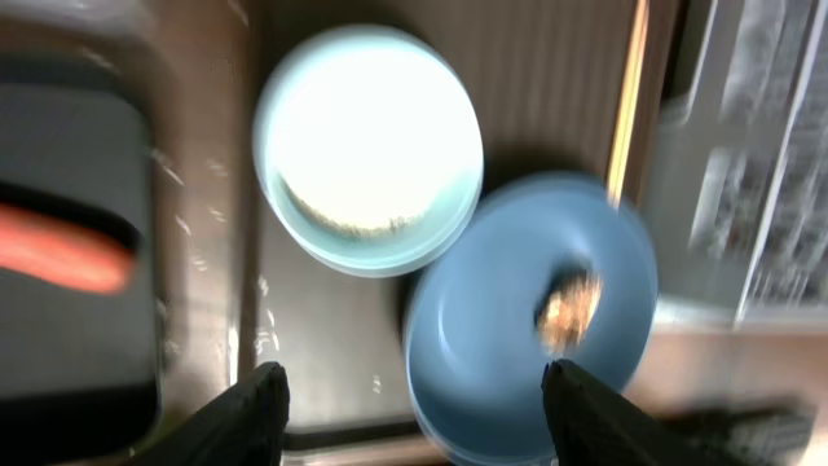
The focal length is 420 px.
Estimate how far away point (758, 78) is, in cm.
26.9
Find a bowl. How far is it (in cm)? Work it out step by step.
Location: (395, 109)
Endpoints: (254, 151), (481, 151)
Span in pixels = 481 − 254 = 227 px
Actual span ≈ 12.0 cm
Distance from the camera = focal length × actual span / span in pixels = 420 × 12.0 / 227 = 22.2 cm
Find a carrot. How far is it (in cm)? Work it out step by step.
Location: (56, 251)
Endpoints: (53, 282), (70, 222)
Span in pixels = √((70 − 53)² + (282 − 222)²) = 62 px
Actual span ≈ 3.1 cm
Distance from the camera = focal length × actual span / span in pixels = 420 × 3.1 / 62 = 21.0 cm
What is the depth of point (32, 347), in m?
0.217
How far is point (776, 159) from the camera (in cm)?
25.7
